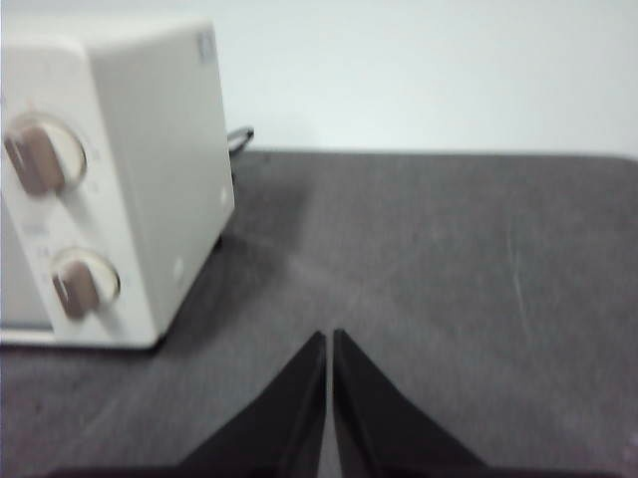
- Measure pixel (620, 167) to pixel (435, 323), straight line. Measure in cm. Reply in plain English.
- The vector from pixel (620, 167) to pixel (435, 323) has a length of 47.2 centimeters.
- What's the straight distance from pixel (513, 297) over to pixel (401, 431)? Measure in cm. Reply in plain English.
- A string stretched from pixel (513, 297) to pixel (401, 431) would measure 32.4 centimeters.
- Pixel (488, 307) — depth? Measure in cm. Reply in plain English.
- Seen from the camera, pixel (488, 307) lies at a depth of 35.6 centimeters.
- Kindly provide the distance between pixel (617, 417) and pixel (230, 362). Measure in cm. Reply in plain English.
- Measured in 3D, the distance from pixel (617, 417) to pixel (230, 362) is 23.9 centimeters.
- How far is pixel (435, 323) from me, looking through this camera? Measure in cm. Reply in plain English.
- The estimated depth of pixel (435, 323) from the camera is 33.9 centimeters.
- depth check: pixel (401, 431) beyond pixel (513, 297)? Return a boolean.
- False
